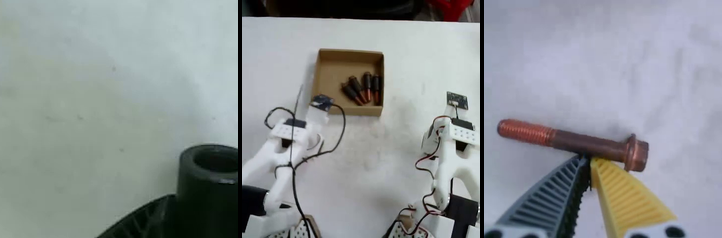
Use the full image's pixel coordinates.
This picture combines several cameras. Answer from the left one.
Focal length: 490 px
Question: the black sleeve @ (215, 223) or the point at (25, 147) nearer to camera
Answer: The black sleeve @ (215, 223) is closer to the camera.

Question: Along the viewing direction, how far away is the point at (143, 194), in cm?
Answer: I'd say 13.8 centimetres.

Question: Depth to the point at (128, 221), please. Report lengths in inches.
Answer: Close to 4.6 inches.

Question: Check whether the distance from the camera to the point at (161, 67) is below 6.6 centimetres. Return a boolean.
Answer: False

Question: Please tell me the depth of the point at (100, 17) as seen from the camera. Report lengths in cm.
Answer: I'd say 12.4 centimetres.

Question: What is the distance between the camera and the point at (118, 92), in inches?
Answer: Maybe 5.1 inches.

